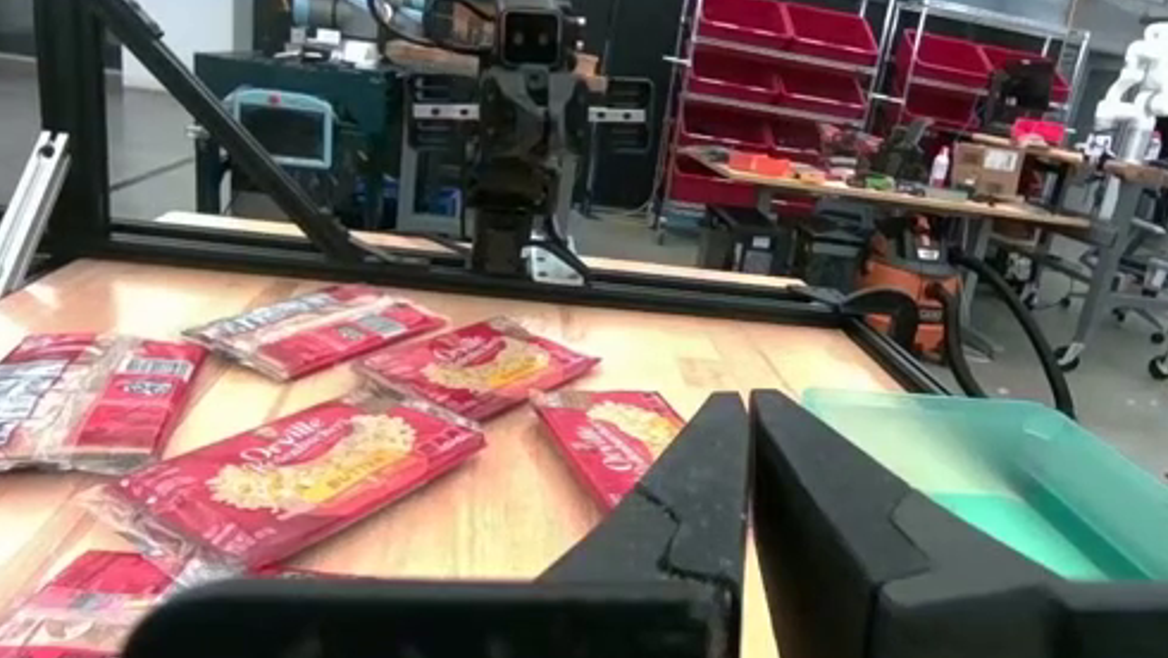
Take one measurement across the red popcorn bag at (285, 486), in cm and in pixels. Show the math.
Physical size ~ 17.3 cm
Opposite edges: (135, 541), (467, 422)
Size in pixels = sqrt((467 - 135)**2 + (541 - 422)**2) = 353 px
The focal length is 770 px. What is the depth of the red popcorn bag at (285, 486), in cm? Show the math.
Distance from the camera = focal length * physical size / size in pixels = 770 * 17.3 / 353 = 37.7 cm
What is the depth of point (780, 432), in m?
0.088
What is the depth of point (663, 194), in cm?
472.5
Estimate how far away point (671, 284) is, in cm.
82.0
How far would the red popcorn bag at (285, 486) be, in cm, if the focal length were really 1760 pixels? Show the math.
Distance from the camera = focal length * physical size / size in pixels = 1760 * 17.3 / 353 = 86.3 cm
